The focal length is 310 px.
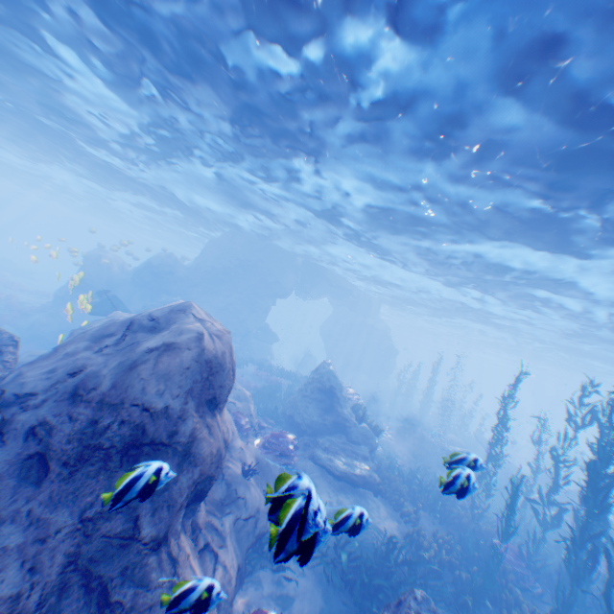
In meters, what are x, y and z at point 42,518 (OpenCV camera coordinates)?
(-3.60, 2.88, 4.18)

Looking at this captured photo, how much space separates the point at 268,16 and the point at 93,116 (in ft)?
43.9

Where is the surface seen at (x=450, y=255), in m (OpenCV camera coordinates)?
(8.29, -2.96, 17.73)

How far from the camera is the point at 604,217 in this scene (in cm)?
1015

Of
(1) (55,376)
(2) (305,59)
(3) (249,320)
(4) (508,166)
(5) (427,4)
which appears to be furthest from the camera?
(3) (249,320)

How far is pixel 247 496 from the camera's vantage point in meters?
8.02

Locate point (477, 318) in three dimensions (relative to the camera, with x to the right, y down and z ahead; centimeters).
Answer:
(1733, 112, 3123)

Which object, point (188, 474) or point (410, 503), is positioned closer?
point (188, 474)

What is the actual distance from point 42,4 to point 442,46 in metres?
11.9

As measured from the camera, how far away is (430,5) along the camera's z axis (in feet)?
19.5

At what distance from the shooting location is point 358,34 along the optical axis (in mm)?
6965

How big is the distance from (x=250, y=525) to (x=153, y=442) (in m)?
4.71

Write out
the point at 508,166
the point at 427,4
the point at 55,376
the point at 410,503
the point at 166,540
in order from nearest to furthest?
the point at 166,540
the point at 55,376
the point at 427,4
the point at 508,166
the point at 410,503

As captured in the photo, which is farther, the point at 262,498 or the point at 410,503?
the point at 410,503

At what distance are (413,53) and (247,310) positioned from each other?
85.8 feet

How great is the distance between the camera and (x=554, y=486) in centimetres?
1044

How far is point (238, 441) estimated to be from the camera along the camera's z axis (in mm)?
9641

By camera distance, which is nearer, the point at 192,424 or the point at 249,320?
the point at 192,424

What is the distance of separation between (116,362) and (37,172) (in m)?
42.5

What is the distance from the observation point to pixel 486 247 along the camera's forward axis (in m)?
15.1

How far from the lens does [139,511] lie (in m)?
4.49

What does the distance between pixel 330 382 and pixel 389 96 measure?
11.9m

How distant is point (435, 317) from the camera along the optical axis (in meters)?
38.8
